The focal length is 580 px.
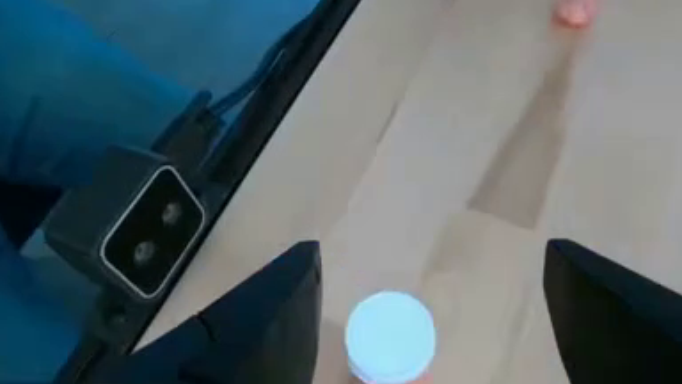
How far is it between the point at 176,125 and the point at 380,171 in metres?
0.09

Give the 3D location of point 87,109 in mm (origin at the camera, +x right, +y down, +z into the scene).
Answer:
(-178, -59, 421)

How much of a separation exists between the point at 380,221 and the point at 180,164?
87 mm

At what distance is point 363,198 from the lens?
0.858 ft

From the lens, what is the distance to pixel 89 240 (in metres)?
0.20

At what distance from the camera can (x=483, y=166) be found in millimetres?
263

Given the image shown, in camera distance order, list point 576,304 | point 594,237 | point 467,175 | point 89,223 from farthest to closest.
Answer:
1. point 467,175
2. point 594,237
3. point 89,223
4. point 576,304

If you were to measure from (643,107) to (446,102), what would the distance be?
9.7cm

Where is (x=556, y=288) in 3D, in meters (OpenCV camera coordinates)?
(0.037, 0.017, 0.098)

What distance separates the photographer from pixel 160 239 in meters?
0.23

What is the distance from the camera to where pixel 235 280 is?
248 millimetres

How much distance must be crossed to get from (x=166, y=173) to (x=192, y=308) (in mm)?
60

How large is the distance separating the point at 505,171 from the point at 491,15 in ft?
0.34

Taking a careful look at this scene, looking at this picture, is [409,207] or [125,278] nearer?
[125,278]

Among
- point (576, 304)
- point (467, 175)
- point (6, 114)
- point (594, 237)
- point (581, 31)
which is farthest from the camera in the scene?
point (6, 114)

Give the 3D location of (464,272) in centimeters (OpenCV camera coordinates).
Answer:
(5.2, 3.3, 23.8)

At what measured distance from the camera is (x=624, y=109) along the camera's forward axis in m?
0.27

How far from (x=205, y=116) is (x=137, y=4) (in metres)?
1.25

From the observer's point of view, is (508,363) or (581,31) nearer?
(508,363)

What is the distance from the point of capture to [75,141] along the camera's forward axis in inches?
16.52

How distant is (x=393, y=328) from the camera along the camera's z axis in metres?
0.17

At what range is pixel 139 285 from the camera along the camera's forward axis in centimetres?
22.4

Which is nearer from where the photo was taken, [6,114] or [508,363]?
[508,363]
